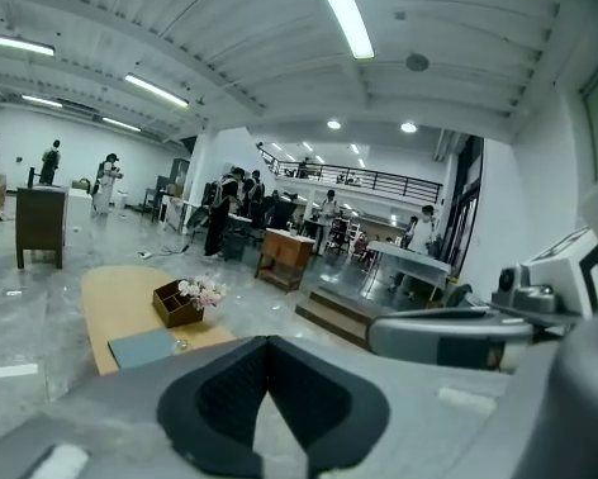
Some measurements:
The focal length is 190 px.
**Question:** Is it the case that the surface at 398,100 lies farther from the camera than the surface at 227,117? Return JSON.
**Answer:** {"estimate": false}

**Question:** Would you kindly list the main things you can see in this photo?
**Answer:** I can see a gripper, a light-coloured table with a box and pink and white flowers, several people, wooden cabinets, other tables, a railing and ceiling lights.

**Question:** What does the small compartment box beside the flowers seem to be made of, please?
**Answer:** Dark brown wood

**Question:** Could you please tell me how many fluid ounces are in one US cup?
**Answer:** There are 8 US fluid ounces in one US cup.

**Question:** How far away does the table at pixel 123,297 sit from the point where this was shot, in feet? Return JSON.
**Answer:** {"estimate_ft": 1.9}

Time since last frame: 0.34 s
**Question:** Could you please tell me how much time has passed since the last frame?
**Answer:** It has been 0.34 s since the last frame.

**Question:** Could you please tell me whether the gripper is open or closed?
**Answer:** Partly open

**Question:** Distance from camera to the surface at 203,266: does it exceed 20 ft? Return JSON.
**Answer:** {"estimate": false}

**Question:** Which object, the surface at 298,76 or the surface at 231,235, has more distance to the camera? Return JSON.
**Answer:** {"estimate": "surface at 231,235"}

